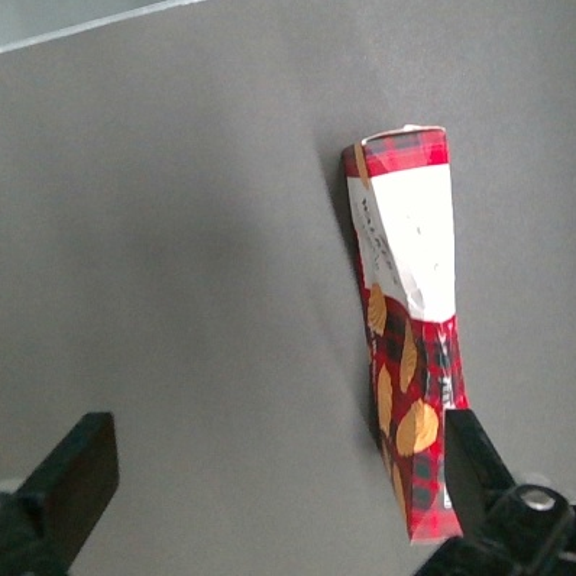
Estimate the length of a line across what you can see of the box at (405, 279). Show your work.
True size ≈ 21.5 cm
Opposite edges: (393, 130), (427, 540)
Size in pixels = √((427 - 393)² + (540 - 130)²) = 411 px
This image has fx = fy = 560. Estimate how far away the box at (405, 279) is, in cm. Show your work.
Depth = focal length · true size / size in pixels = 560 · 21.5 / 411 = 29.3 cm
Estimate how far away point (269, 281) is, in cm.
37.9
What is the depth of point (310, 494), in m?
0.391
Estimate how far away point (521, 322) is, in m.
0.384
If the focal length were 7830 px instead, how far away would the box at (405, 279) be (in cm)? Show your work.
Depth = focal length · true size / size in pixels = 7830 · 21.5 / 411 = 409.6 cm
